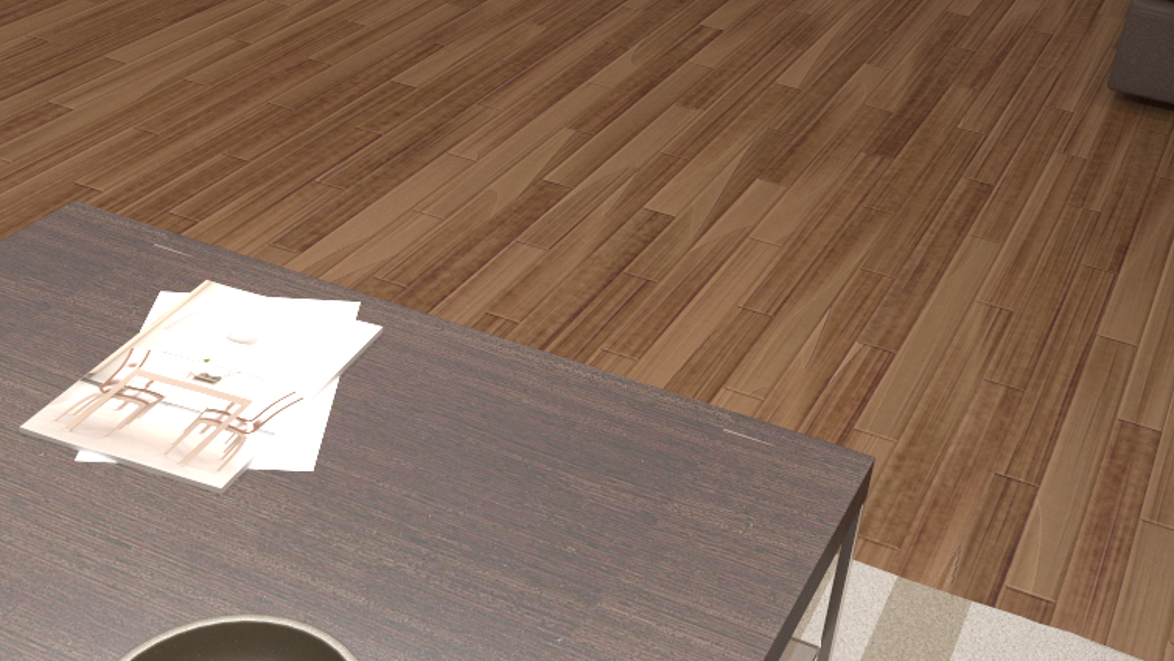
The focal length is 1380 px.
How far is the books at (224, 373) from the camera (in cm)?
152.5
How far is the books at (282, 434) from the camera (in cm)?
153.9
